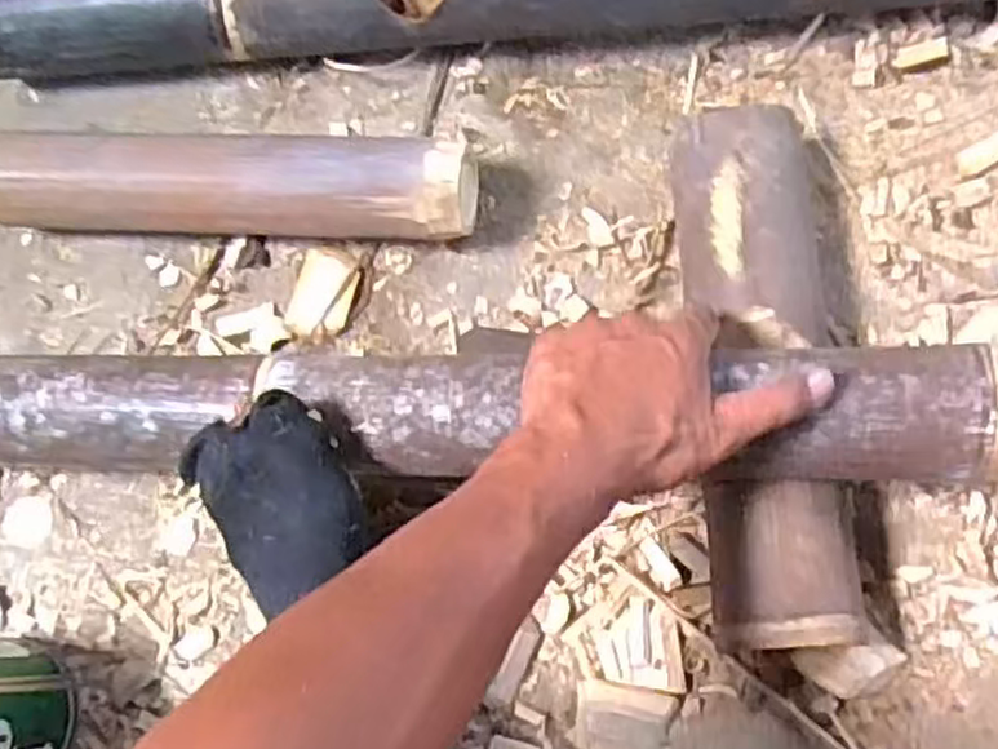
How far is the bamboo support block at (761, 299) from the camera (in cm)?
56.0
